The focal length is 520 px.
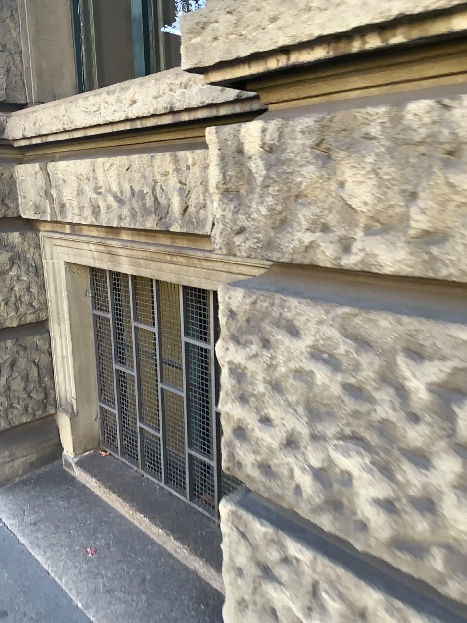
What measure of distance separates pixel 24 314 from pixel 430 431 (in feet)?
7.21

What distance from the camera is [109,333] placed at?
2.50 metres

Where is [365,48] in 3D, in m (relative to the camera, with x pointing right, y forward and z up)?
(0.19, 0.73, 0.36)

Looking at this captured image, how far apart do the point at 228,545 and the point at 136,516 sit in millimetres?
1126

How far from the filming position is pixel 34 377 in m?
2.62

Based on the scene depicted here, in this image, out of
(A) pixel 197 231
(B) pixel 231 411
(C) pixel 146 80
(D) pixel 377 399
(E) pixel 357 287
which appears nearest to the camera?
(D) pixel 377 399

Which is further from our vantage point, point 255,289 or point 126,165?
point 126,165

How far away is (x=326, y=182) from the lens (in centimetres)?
85

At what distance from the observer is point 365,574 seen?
37.5 inches

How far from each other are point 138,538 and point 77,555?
0.24m

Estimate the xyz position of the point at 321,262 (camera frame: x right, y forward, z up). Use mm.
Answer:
(149, 870, 70)

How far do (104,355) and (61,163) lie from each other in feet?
3.09

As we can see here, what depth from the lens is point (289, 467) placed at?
102 cm

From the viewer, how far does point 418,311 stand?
796 mm

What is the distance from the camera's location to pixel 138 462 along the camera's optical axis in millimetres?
2494

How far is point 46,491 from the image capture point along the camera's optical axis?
2.47m

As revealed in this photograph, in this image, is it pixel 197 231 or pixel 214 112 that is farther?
pixel 197 231

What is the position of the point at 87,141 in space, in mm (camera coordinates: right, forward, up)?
(-576, 2057, 650)

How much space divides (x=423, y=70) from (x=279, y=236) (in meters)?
0.34

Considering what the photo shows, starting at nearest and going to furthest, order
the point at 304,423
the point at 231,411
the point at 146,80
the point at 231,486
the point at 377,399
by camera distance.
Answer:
1. the point at 377,399
2. the point at 304,423
3. the point at 231,411
4. the point at 146,80
5. the point at 231,486

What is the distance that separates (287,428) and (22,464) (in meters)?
2.09

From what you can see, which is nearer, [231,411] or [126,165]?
[231,411]

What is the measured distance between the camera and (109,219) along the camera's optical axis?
1.95m
